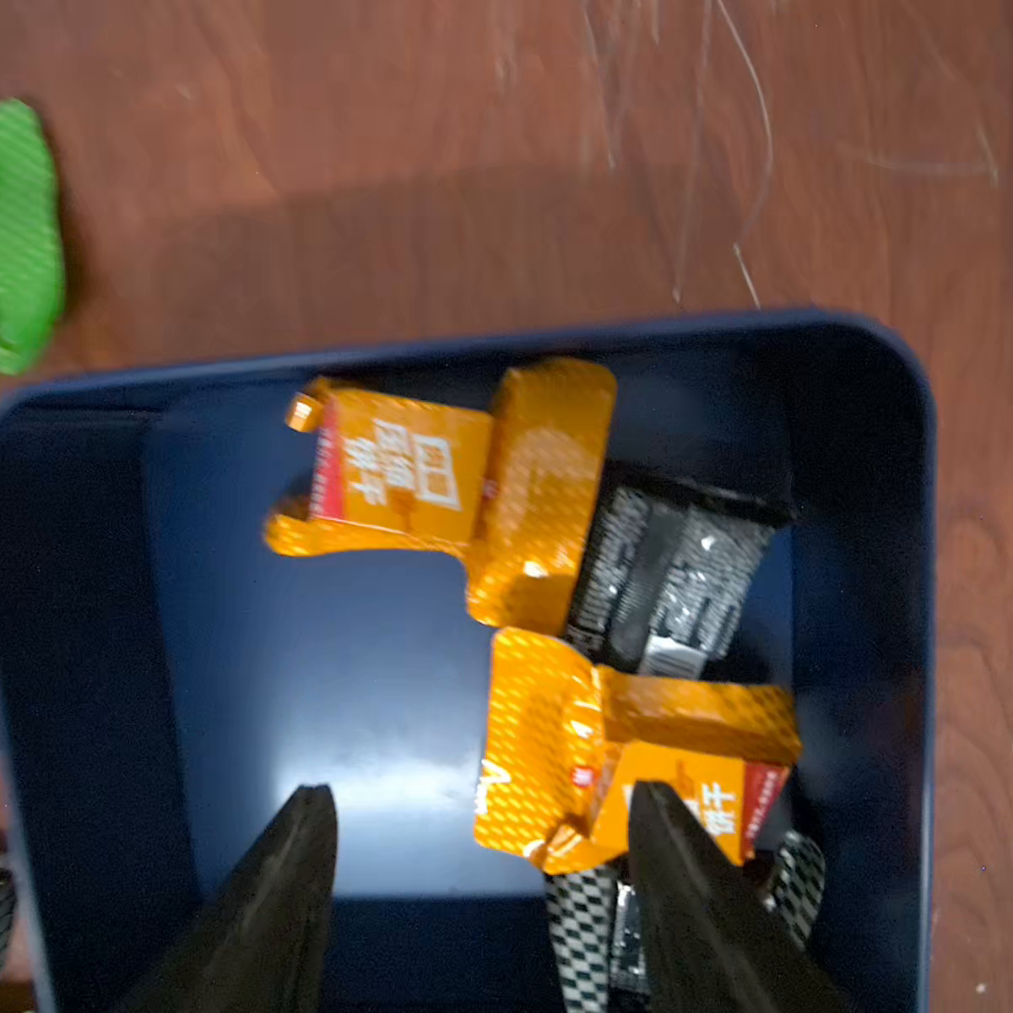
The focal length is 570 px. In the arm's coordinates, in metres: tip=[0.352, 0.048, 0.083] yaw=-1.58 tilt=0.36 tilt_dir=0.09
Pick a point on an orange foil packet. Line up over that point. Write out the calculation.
Orange foil packet: pixel (589, 729)
Spot straight below the gripper: (502, 686)
Offset right in the image ≈ 0.022 m
Offset up in the image ≈ -0.008 m
Image right, in the arm's axes = (cos(yaw), sin(yaw)) = (cos(-1.58), sin(-1.58)) = (-0.009, -1.000)
Image up, in the arm's axes = (-sin(yaw), cos(yaw)) = (1.000, -0.009)
Move = offset right * image right + offset up * image up = 0.022 * (-0.009, -1.000) + (-0.008) * (1.000, -0.009) = (-0.008, -0.022) m
Target = tip + move = (0.352, 0.048) + (-0.008, -0.022) = (0.344, 0.026) m
Length of the move = sqrt((-0.008)^2 + (-0.022)^2) = 0.023 m
Lined up before moving (within 0.02 m)? 0.023 >= 0.02, so no
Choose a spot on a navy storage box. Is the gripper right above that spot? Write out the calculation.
Navy storage box: pixel (206, 673)
Spot straight below the gripper: (502, 686)
Offset right in the image ≈ -0.091 m
Offset up in the image ≈ -0.008 m (measured in the arm's xy plane; from this camera angle, the point appears above the landing spot)
Image right, in the arm's axes = (cos(yaw), sin(yaw)) = (cos(-1.58), sin(-1.58)) = (-0.009, -1.000)
Image up, in the arm's axes = (-sin(yaw), cos(yaw)) = (1.000, -0.009)
Move = offset right * image right + offset up * image up = -0.091 * (-0.009, -1.000) + (-0.008) * (1.000, -0.009) = (-0.007, 0.091) m
Target = tip + move = (0.352, 0.048) + (-0.007, 0.091) = (0.345, 0.139) m
Length of the move = sqrt((-0.007)^2 + 0.091^2) = 0.091 m
Lined up (within 0.02 m)? 0.091 >= 0.02, so no
